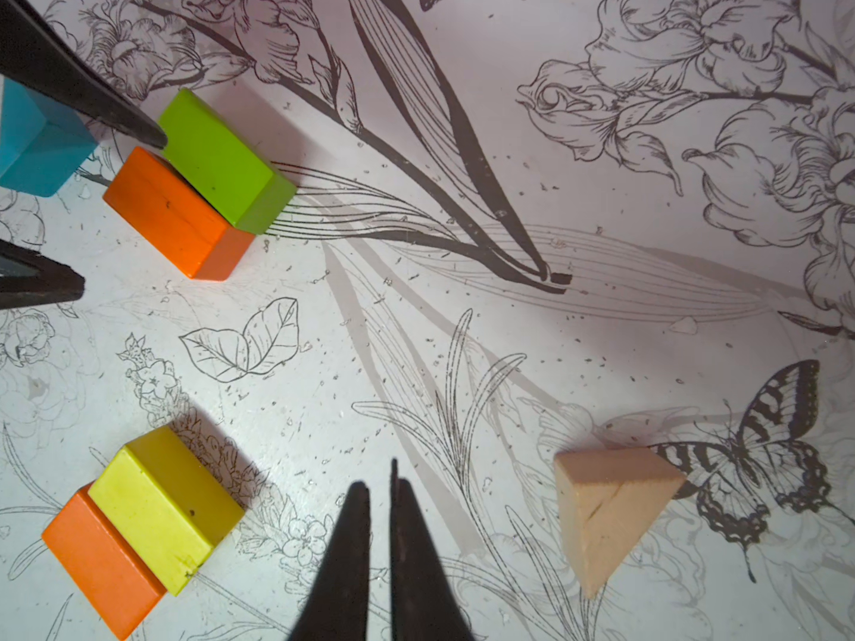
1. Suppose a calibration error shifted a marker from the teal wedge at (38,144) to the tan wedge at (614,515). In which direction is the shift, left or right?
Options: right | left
right
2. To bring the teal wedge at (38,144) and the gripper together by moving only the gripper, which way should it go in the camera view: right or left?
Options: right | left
left
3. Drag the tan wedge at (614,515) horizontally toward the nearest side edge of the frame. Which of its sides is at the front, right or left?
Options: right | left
right
